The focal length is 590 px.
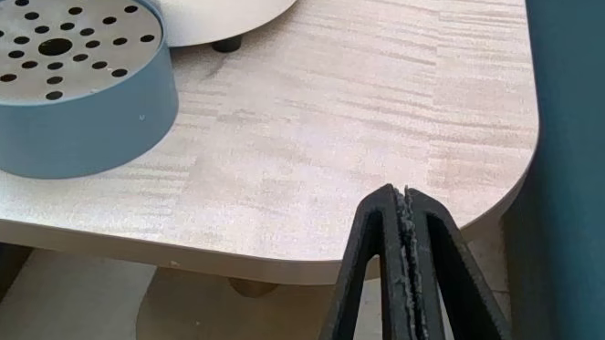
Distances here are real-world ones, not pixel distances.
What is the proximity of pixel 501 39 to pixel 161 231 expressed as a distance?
0.832 ft

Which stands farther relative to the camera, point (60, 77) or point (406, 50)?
point (406, 50)

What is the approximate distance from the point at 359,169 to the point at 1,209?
182mm

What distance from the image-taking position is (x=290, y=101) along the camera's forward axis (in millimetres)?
364

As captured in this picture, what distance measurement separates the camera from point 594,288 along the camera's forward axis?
609 mm

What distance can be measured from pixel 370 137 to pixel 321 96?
4.9cm

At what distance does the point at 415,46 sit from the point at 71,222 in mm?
239

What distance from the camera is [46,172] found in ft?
1.030

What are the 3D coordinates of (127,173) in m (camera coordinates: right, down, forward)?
(-0.093, 0.003, 0.323)

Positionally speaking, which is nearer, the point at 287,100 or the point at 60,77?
the point at 60,77

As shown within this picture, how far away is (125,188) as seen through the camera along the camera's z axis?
315mm

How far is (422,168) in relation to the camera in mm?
316

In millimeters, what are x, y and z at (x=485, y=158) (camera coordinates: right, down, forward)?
(99, -6, 319)

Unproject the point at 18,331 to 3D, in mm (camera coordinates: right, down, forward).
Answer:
(-503, 288, 1057)

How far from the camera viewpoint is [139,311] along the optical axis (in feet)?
3.528

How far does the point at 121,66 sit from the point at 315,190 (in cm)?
11.7

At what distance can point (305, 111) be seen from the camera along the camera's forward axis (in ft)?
1.168

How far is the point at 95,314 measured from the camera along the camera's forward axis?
1.075 m

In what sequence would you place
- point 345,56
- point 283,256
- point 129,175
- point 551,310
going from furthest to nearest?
1. point 551,310
2. point 345,56
3. point 129,175
4. point 283,256

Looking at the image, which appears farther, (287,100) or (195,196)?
(287,100)

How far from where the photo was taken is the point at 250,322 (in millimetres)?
1053

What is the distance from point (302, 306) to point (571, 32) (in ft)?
2.179

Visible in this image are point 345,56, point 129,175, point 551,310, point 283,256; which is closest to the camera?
point 283,256
